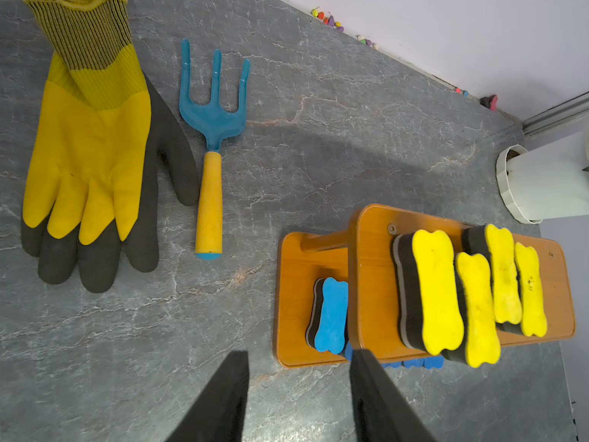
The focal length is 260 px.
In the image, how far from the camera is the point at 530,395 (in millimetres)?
457

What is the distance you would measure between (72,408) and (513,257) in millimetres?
364

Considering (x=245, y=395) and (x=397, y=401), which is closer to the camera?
(x=397, y=401)

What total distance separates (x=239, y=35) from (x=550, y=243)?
0.428 m

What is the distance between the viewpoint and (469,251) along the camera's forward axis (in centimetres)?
20.7

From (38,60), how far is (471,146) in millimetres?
646

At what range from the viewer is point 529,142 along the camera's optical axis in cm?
66.1

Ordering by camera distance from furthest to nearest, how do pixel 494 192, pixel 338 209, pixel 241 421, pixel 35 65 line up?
pixel 494 192 → pixel 338 209 → pixel 35 65 → pixel 241 421

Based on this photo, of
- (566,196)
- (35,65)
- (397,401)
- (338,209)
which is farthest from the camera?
(566,196)

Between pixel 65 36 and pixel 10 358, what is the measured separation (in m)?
0.239

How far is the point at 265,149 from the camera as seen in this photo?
30.8 cm

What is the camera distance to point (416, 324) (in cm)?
15.8

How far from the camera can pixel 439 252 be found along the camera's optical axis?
17.0 cm

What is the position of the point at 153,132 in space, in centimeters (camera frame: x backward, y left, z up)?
(-22.7, 12.5, 7.4)

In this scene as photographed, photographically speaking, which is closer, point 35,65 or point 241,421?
point 241,421

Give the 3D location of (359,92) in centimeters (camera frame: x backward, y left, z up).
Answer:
(-39.4, -10.0, 18.6)

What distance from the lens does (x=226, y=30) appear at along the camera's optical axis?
1.025 feet

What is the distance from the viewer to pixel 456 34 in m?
0.442

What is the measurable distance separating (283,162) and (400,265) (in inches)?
7.59

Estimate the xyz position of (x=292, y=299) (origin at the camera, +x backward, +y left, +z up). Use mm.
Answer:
(-283, 2, -81)

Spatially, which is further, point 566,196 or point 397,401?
point 566,196

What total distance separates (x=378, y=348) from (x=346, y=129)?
290 millimetres

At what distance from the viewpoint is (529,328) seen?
0.201 metres
